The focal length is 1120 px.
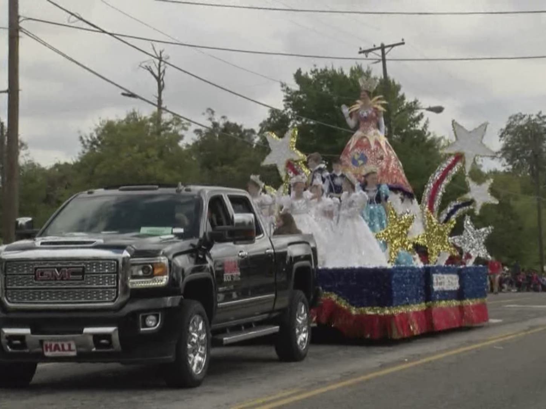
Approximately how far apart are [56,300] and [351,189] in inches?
336

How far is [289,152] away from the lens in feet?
71.7

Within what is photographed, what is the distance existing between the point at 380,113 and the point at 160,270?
12.7 meters

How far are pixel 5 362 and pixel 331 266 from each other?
7812 mm

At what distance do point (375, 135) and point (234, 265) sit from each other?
35.7ft

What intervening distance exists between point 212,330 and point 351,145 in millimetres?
11250

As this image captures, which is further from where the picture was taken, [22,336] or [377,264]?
[377,264]

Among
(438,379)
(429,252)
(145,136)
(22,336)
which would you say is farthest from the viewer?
(145,136)

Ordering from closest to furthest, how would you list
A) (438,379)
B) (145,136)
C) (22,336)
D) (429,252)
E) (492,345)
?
(22,336) → (438,379) → (492,345) → (429,252) → (145,136)

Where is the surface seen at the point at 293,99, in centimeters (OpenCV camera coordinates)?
(115, -599, 6346)

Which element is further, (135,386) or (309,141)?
(309,141)

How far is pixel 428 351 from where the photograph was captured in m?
15.4

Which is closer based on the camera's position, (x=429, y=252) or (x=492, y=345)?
(x=492, y=345)

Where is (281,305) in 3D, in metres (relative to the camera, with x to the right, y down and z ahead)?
(0.10, 1.20, 13.31)

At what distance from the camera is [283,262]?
13.3 metres

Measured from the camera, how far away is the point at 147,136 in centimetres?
5353

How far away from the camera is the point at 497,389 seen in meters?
11.3

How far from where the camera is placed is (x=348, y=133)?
5899 cm

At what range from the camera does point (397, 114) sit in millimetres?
54169

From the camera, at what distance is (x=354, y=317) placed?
16.3 m

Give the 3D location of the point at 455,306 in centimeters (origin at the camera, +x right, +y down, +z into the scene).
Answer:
(315, 176, 1940)

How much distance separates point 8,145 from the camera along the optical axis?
23.8 m

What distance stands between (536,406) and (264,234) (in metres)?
4.11
